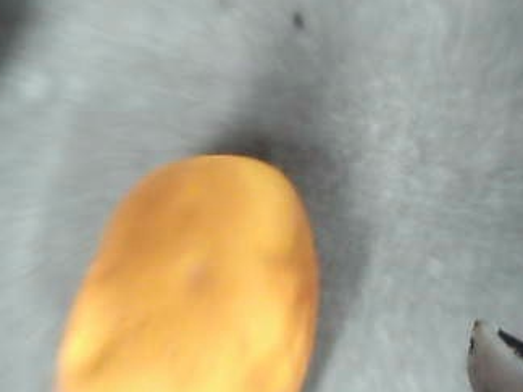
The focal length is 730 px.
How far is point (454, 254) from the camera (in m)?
0.212
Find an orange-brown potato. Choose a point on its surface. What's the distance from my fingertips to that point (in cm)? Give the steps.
Where the fingertips would meet: pixel (218, 339), depth ~ 13.4 cm
Orange-brown potato: pixel (186, 346), depth ~ 15.8 cm
Forward = object depth - fingertip depth = 15.8 - 13.4 = 2.4 cm
Right of the fingertips ~ -0.7 cm
Down from the fingertips ~ 0.6 cm
Total distance = sqrt(forward**2 + right**2 + down**2) = sqrt(2.4**2 + (-0.7)**2 + 0.6**2) = 2.6 cm
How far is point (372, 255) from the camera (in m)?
0.216
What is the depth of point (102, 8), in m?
0.237
